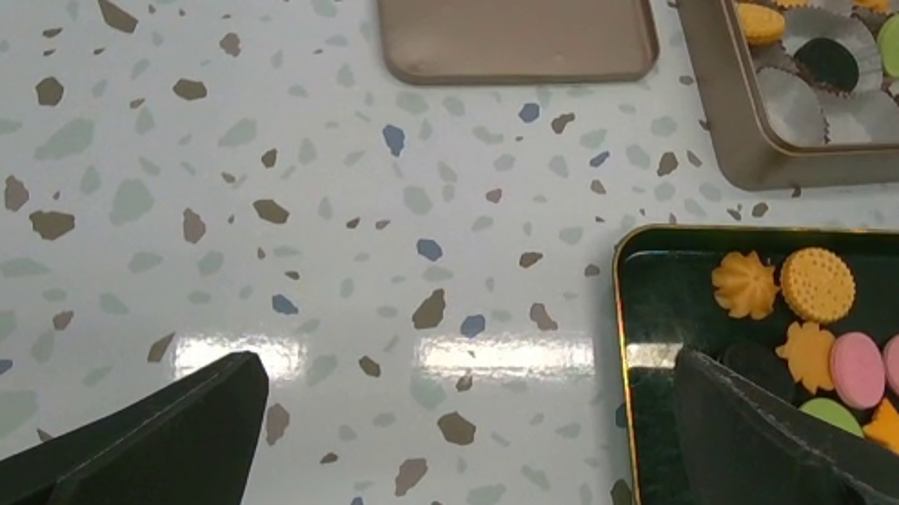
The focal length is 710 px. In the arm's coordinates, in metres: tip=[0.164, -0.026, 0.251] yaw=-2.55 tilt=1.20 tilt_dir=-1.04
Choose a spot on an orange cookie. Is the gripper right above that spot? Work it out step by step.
Orange cookie: at (807, 351)
Going straight down, the gripper lands at: (409, 452)
Error right in the picture ~ 0.228 m
Error up in the picture ~ 0.058 m
Picture right, in the arm's axes = (cos(yaw), sin(yaw)) = (cos(-2.55), sin(-2.55)) = (-0.830, -0.558)
Picture up, in the arm's axes = (-sin(yaw), cos(yaw)) = (0.558, -0.830)
Move = error right * picture right + error up * picture up = 0.228 * (-0.830, -0.558) + 0.058 * (0.558, -0.830) = (-0.157, -0.175) m
Target = tip + move = (0.164, -0.026) + (-0.157, -0.175) = (0.007, -0.201) m
Length of the move = sqrt((-0.157)**2 + (-0.175)**2) = 0.235 m
Lined up (within 0.02 m)? 0.235 >= 0.02, so no
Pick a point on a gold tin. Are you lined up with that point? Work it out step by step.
Gold tin: at (754, 157)
Going straight down, the gripper lands at: (409, 452)
Error right in the picture ~ 0.201 m
Error up in the picture ~ 0.174 m
Picture right, in the arm's axes = (cos(yaw), sin(yaw)) = (cos(-2.55), sin(-2.55)) = (-0.830, -0.558)
Picture up, in the arm's axes = (-sin(yaw), cos(yaw)) = (0.558, -0.830)
Move = error right * picture right + error up * picture up = 0.201 * (-0.830, -0.558) + 0.174 * (0.558, -0.830) = (-0.070, -0.257) m
Target = tip + move = (0.164, -0.026) + (-0.070, -0.257) = (0.094, -0.283) m
Length of the move = sqrt((-0.070)**2 + (-0.257)**2) = 0.266 m
Lined up (within 0.02 m)? 0.266 >= 0.02, so no
